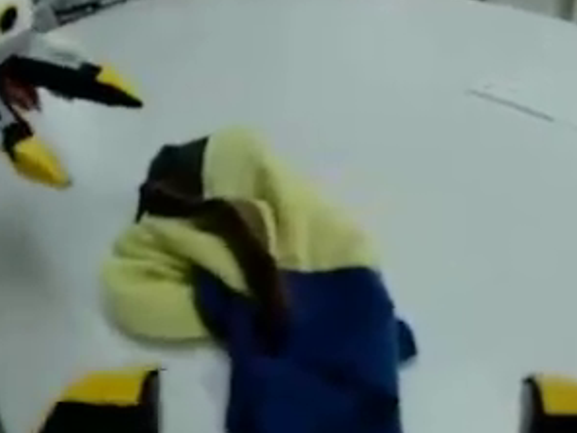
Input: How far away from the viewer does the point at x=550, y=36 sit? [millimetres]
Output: 622
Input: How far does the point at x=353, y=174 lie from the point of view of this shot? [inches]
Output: 13.7
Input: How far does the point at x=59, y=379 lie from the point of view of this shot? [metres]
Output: 0.232
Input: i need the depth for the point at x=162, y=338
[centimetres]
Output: 25.0
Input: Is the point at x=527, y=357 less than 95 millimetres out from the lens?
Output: No
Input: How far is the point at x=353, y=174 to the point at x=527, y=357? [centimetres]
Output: 20.8
